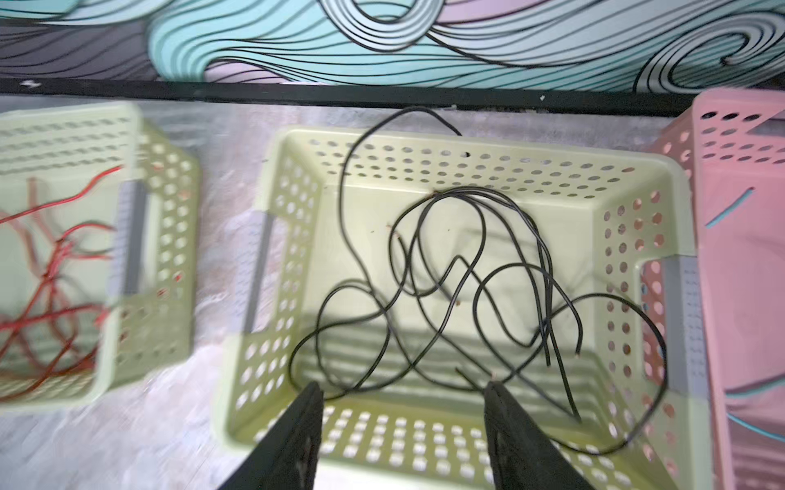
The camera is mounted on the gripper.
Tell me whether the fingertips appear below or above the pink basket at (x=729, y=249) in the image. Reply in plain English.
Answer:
In the image, the fingertips are below the pink basket at (x=729, y=249).
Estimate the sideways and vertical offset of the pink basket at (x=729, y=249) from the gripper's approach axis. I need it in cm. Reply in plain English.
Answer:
To center the pink basket at (x=729, y=249) on the tool axis, the gripper moves 30.0 cm right and 3.2 cm down.
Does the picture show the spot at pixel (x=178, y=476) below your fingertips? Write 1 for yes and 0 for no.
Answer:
1.
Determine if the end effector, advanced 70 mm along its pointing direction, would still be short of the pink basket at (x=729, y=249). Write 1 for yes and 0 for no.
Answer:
1
